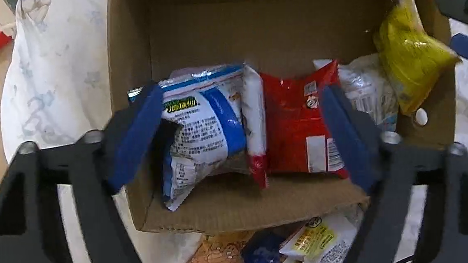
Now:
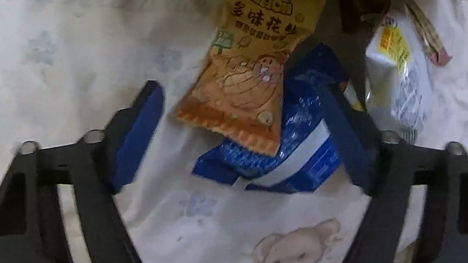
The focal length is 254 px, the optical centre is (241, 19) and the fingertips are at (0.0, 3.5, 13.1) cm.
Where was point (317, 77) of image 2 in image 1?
[265, 253]
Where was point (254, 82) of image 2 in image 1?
[223, 258]
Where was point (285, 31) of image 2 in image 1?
[243, 231]
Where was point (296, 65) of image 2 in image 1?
[254, 244]
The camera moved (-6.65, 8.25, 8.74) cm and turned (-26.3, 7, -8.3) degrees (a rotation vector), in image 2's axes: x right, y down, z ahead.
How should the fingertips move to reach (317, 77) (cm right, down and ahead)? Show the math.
Same point in image 1: (265, 253)
Lens distortion: large, but it mostly cancels out here
With the camera's turn undone = (265, 253) rotated by (26.3, -7, 8.3) degrees = (213, 93)
Shift in x = 213 − 317 = -104 px
Pixels from centre = 213 − 241 = -28 px
Depth = (focal length × move right − pixels from centre × move ahead) / shift = (254 × (-6.65) − (-28) × 8.74) / (-104) = (-1689.1 − (-244.72)) / (-104) = -1444.38 / (-104) = 13.9 cm
Right of the camera ≈ 4.4 cm
Down from the camera ≈ 3.3 cm
From the fingertips = (right, down, depth) − fingertips = (4.4, 3.3, 13.9) − (0.0, 3.5, 13.1) = (4.4, -0.2, 0.8) cm
Would the fingertips close on that exact spot? maybe
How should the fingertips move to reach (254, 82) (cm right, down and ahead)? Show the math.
Same point in image 1: (223, 258)
Lens distortion: too large to triangulate
Depth ≈ 12.2 cm
Right of the camera = (x − centre x) × depth / focal length = (254 − 241) × 12.2 / 254 = 0.6 cm
Down from the camera = (y − centre y) × depth / focal length = (82 − 19) × 12.2 / 254 = 3.0 cm
From the fingertips = (right, down, depth) − fingertips = (0.6, 3.0, 12.2) − (0.0, 3.5, 13.1) = (0.6, -0.5, -0.9) cm
Would the fingertips close on that exact spot? yes
